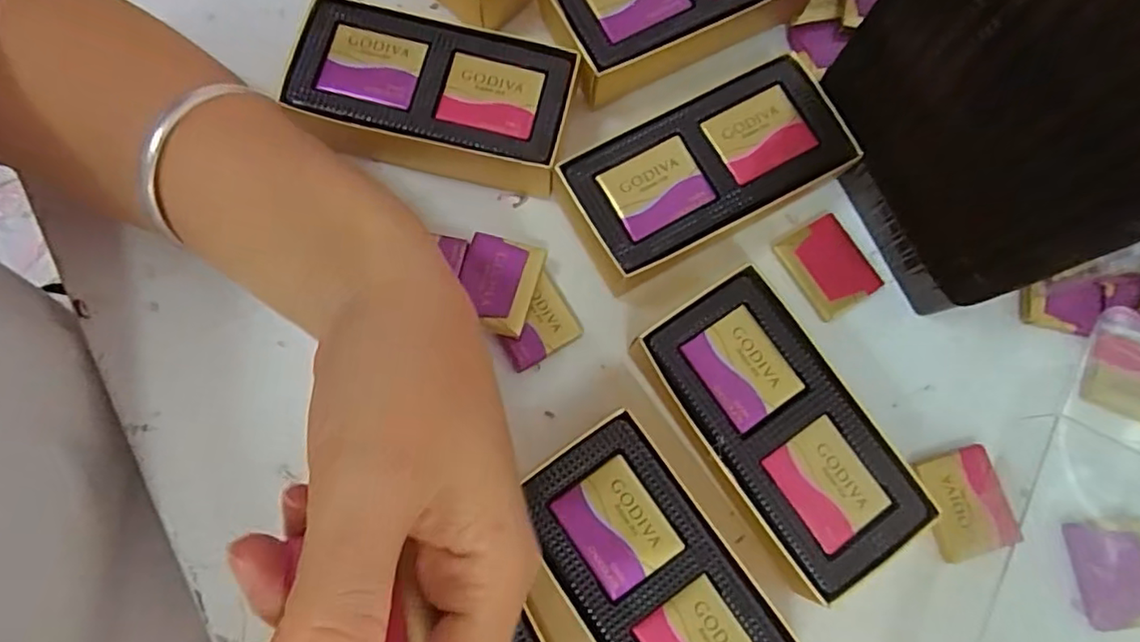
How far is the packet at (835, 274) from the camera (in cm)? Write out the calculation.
Edge pixels: (800, 226), (856, 304)
Real size: about 4.2 cm
Size in the image = sqrt((856 - 800)^2 + (304 - 226)^2) = 96 px
Focal length: about 610 px
Depth = focal length * real size / size in the image = 610 * 4.2 / 96 = 26.7 cm
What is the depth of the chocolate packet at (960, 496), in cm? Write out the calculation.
Edge pixels: (950, 450), (983, 554)
Real size: about 4.4 cm
Size in the image = sqrt((983 - 950)^2 + (554 - 450)^2) = 109 px
Depth = focal length * real size / size in the image = 610 * 4.4 / 109 = 24.6 cm
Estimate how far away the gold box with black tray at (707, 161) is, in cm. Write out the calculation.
Edge pixels: (580, 235), (826, 96)
Real size: about 12.1 cm
Size in the image = sqrt((826 - 580)^2 + (235 - 96)^2) = 283 px
Depth = focal length * real size / size in the image = 610 * 12.1 / 283 = 26.1 cm
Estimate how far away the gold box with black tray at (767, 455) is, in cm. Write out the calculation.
Edge pixels: (684, 306), (882, 563)
Real size: about 12.6 cm
Size in the image = sqrt((882 - 684)^2 + (563 - 306)^2) = 324 px
Depth = focal length * real size / size in the image = 610 * 12.6 / 324 = 23.7 cm
